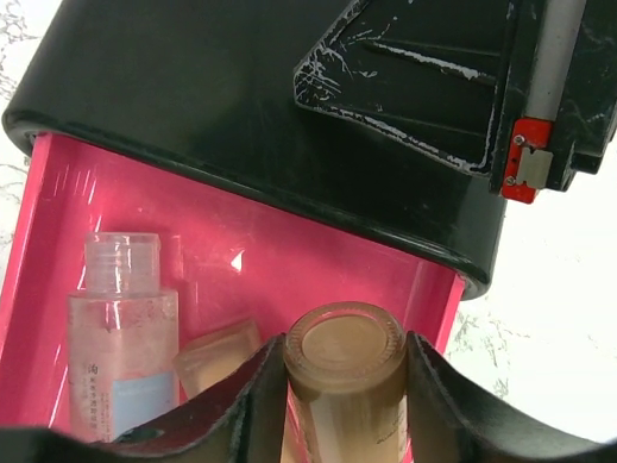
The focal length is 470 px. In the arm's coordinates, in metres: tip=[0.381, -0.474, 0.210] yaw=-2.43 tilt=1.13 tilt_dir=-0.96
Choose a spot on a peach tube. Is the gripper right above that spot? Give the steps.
Peach tube: pixel (348, 411)
Where the gripper would land: (347, 346)
Error right in the picture: about -0.002 m
Error up in the picture: about -0.019 m
Picture right, in the arm's axes = (cos(yaw), sin(yaw)) = (cos(-2.43), sin(-2.43)) = (-0.757, -0.653)
Picture up, in the arm's axes = (-sin(yaw), cos(yaw)) = (0.653, -0.757)
Move = error right * picture right + error up * picture up = -0.002 * (-0.757, -0.653) + (-0.019) * (0.653, -0.757) = (-0.011, 0.016) m
New position = tip + move = (0.381, -0.474) + (-0.011, 0.016) = (0.370, -0.458) m
Distance to move = sqrt((-0.011)^2 + 0.016^2) = 0.019 m
Lined up (within 0.02 m)? 0.019 < 0.02, so yes
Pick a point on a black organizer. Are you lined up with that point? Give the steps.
Black organizer: pixel (263, 107)
Where the gripper would land: (347, 346)
Error right in the picture: about -0.030 m
Error up in the picture: about 0.086 m
Picture right, in the arm's axes = (cos(yaw), sin(yaw)) = (cos(-2.43), sin(-2.43)) = (-0.757, -0.653)
Picture up, in the arm's axes = (-sin(yaw), cos(yaw)) = (0.653, -0.757)
Move = error right * picture right + error up * picture up = -0.030 * (-0.757, -0.653) + 0.086 * (0.653, -0.757) = (0.079, -0.046) m
New position = tip + move = (0.381, -0.474) + (0.079, -0.046) = (0.460, -0.520) m
Distance to move = sqrt(0.079^2 + (-0.046)^2) = 0.091 m
Lined up (within 0.02 m)? 0.091 >= 0.02, so no
